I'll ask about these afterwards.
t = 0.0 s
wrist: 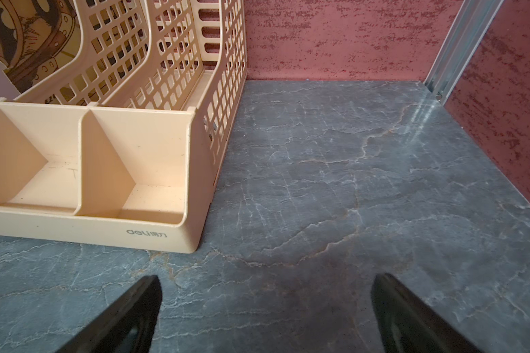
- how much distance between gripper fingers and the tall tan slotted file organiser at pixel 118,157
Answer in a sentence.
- It's 17.5 cm.
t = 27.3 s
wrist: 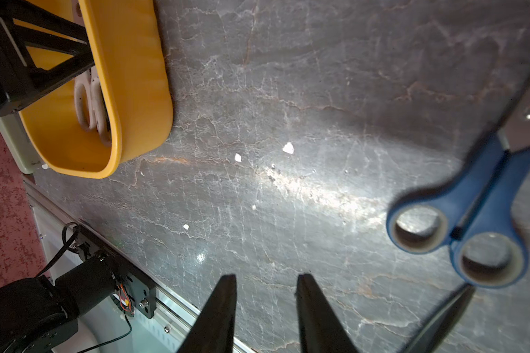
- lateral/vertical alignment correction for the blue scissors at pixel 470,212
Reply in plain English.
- 11.4 cm to the right and 0.7 cm up to line up with the blue scissors at pixel 470,212.
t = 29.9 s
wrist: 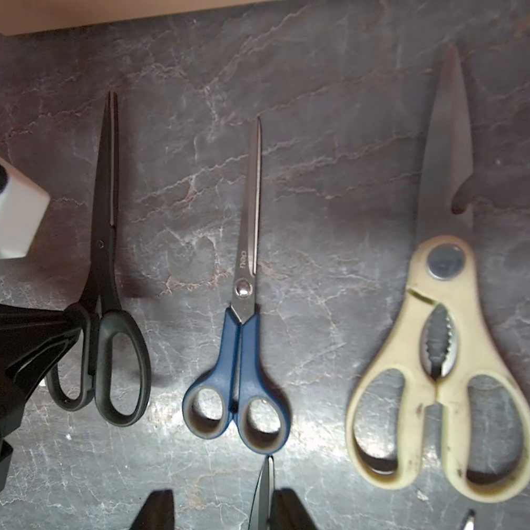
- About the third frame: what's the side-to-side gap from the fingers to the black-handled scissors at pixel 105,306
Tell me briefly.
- 7.0 cm to the left, approximately.
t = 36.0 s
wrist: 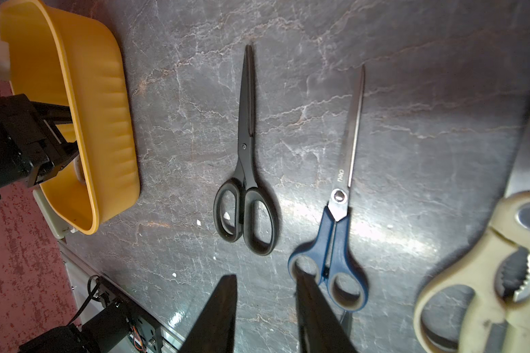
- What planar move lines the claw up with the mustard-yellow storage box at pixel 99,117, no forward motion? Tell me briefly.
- 17.8 cm to the left and 1.5 cm up.
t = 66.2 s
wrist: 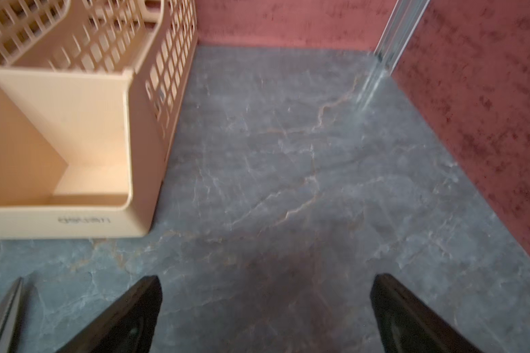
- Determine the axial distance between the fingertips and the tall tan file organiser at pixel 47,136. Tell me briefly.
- Estimated 9.5 cm.
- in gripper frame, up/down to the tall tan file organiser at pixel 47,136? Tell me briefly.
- 2.6 cm up in the tool frame.
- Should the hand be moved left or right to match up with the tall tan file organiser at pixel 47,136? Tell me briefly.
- My answer: left.
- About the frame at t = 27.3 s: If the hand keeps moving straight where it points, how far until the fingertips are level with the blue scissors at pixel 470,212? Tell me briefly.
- 3.9 cm in the pointing direction.
